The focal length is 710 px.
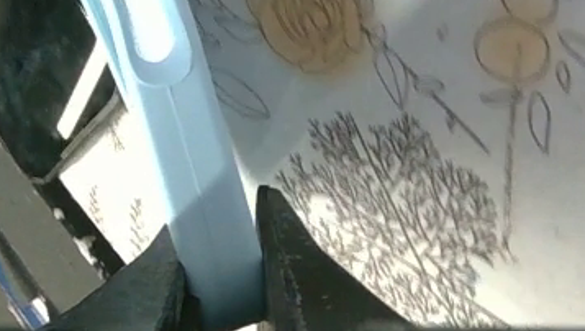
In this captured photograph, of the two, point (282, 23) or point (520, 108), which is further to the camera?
point (282, 23)

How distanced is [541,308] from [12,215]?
7.45 inches

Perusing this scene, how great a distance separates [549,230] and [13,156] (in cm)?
17.4

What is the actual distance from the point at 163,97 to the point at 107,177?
11.5 centimetres

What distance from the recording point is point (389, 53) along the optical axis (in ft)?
0.45

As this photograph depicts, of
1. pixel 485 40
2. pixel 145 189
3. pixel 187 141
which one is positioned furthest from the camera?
pixel 145 189

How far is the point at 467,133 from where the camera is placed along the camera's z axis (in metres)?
0.14

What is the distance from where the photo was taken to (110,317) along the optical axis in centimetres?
8.0

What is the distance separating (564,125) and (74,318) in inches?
3.41

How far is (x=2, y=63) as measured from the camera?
0.22m

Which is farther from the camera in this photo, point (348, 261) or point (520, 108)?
point (348, 261)

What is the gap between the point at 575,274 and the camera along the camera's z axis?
0.441ft

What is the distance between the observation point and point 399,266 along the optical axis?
158 mm

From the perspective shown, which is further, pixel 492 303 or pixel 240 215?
pixel 492 303

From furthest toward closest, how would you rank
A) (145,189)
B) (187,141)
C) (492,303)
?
(145,189)
(492,303)
(187,141)

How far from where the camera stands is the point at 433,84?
135mm

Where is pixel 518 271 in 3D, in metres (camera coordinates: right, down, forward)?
(0.043, 0.020, 0.141)

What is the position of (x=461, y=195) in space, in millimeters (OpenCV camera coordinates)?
(32, 6, 141)

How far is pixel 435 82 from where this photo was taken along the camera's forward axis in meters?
0.14

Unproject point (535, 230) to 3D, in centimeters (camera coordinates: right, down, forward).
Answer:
(4.4, 1.2, 13.5)

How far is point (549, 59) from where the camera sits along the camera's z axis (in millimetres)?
121

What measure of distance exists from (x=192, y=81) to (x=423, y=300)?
81mm

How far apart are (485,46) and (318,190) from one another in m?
0.05
